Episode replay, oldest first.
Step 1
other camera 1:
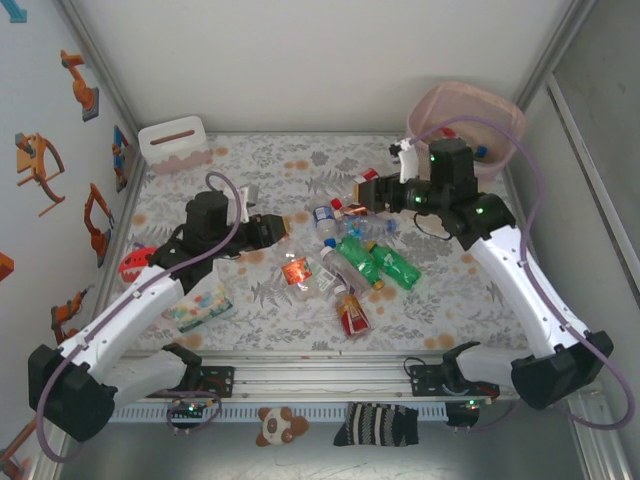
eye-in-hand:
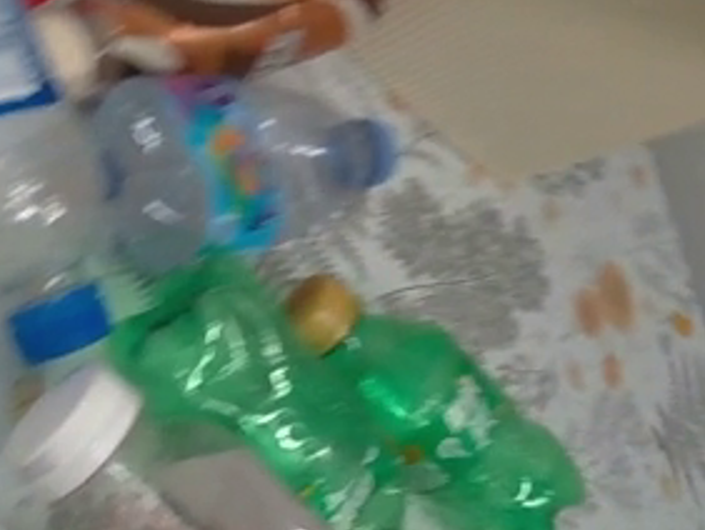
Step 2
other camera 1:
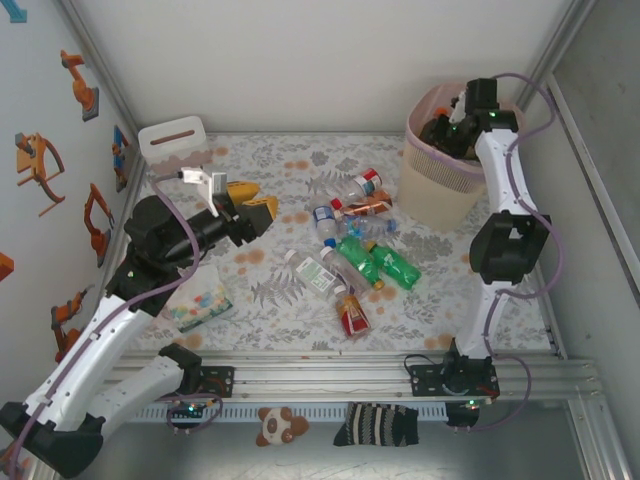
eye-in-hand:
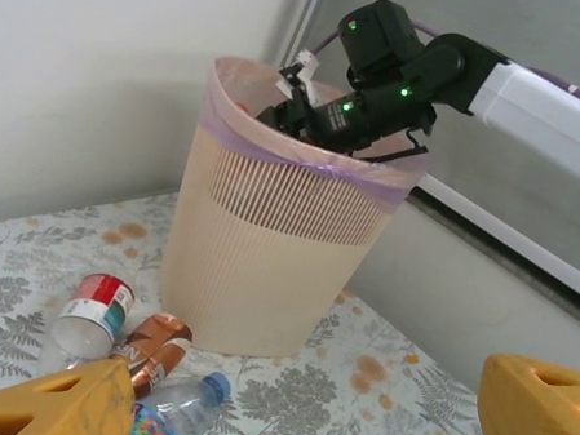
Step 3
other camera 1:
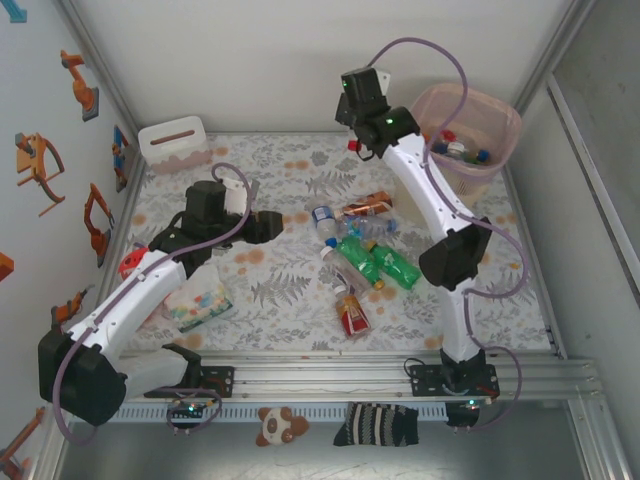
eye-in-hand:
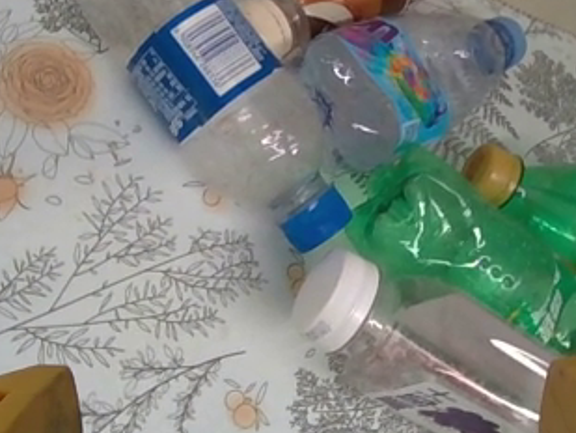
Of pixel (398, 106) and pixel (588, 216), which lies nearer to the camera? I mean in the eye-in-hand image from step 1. pixel (398, 106)
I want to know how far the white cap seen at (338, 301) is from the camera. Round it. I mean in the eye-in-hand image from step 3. 29 centimetres
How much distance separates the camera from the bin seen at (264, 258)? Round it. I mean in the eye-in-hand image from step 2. 56 centimetres
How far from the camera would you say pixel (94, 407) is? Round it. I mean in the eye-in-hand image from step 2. 8 centimetres
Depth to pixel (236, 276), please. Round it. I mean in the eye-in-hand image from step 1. 33 centimetres
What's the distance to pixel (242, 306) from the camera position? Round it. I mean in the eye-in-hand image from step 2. 59 centimetres
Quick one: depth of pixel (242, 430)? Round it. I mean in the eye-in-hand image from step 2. 55 centimetres
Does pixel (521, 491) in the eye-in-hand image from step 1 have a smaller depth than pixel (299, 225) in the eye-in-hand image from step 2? yep
